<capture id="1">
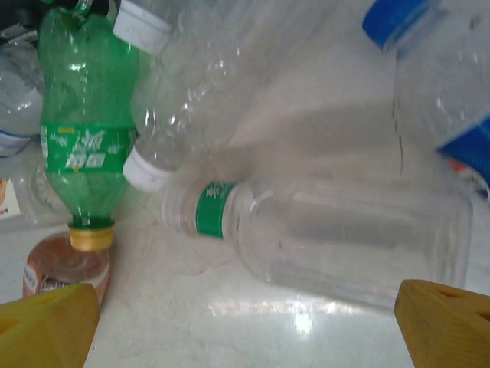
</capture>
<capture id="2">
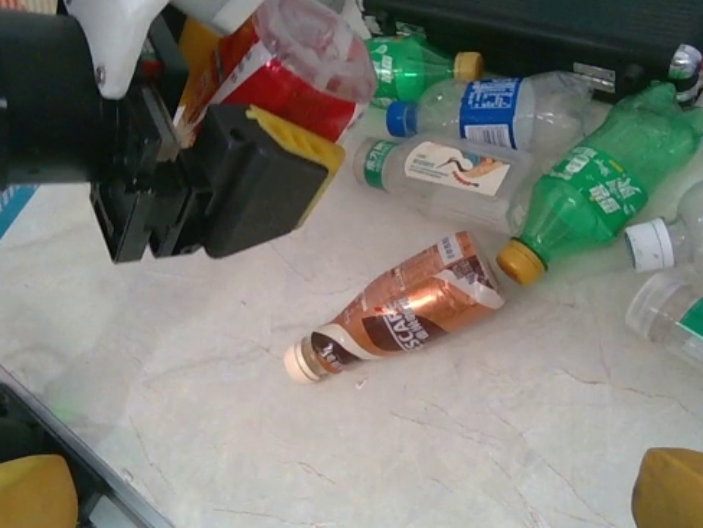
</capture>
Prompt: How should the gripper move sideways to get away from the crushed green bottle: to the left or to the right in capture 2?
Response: Left.

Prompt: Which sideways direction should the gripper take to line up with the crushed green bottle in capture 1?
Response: Left.

